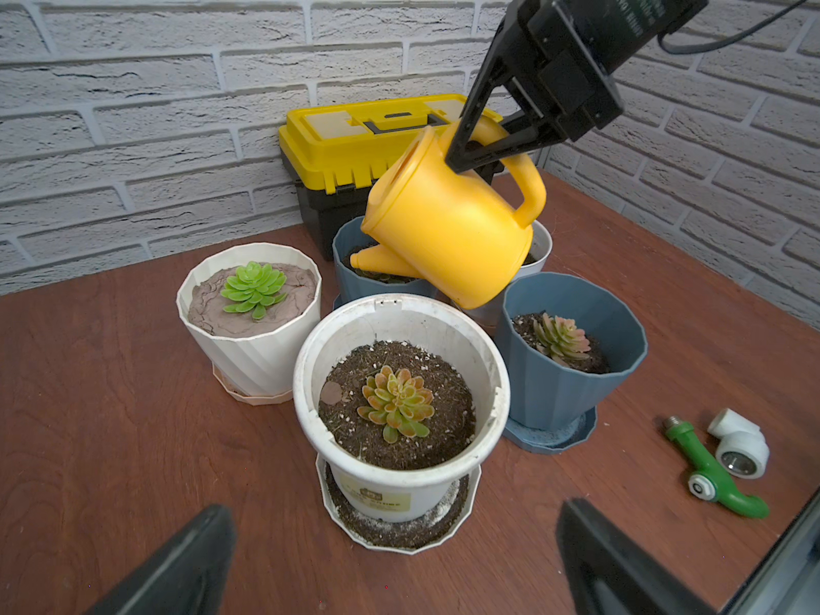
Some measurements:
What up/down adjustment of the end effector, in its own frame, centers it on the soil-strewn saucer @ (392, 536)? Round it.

Move 9 in down.

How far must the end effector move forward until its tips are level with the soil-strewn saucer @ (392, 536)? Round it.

Estimated 5 in.

